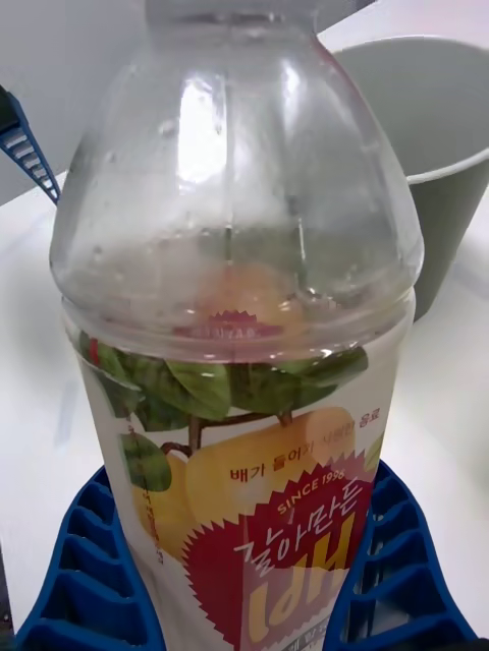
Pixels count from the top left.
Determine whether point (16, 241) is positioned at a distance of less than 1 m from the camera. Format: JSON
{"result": true}
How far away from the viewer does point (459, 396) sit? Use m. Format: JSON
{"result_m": 0.396}
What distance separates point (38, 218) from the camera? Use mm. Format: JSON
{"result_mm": 714}
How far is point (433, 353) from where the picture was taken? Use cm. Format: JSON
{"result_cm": 42.6}
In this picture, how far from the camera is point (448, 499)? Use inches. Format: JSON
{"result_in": 13.7}
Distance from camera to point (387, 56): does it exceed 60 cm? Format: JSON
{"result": false}
